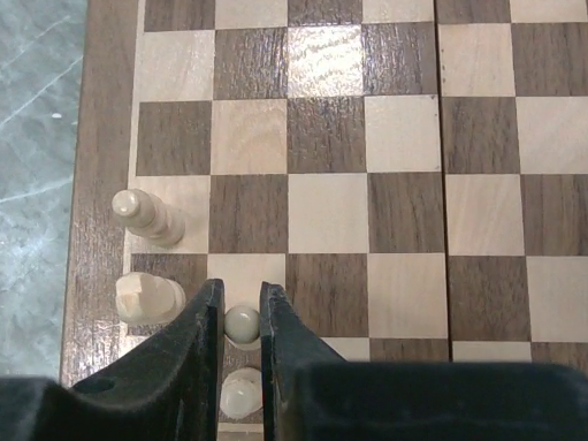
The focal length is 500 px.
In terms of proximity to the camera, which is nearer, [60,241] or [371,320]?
[371,320]

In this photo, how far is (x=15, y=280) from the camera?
0.692ft

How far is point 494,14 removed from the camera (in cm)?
20.3

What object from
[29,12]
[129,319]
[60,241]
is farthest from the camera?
[29,12]

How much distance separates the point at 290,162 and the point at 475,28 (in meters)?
0.091

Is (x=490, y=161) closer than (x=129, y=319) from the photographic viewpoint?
No

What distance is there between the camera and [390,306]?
182 millimetres

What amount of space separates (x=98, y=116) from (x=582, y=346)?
201 mm

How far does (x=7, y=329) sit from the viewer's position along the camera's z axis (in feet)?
0.680

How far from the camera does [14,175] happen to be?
0.220 metres

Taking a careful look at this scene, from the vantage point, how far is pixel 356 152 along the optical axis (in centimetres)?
19.3

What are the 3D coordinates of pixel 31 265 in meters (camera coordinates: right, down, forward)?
(-0.116, 0.020, 0.212)

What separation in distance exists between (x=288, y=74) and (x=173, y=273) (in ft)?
0.296

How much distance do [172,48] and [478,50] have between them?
12.2cm

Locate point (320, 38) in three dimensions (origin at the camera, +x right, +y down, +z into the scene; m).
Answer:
(0.010, -0.073, 0.202)

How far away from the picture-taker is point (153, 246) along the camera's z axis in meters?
0.188

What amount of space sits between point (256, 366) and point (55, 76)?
0.533 feet

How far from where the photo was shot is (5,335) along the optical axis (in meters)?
0.207

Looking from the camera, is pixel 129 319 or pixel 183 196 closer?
pixel 129 319

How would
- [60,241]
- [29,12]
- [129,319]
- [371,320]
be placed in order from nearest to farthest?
1. [129,319]
2. [371,320]
3. [60,241]
4. [29,12]

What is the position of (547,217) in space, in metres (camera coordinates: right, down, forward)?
(0.092, -0.001, 0.188)

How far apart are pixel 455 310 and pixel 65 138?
0.181 m

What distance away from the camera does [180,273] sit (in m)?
0.186
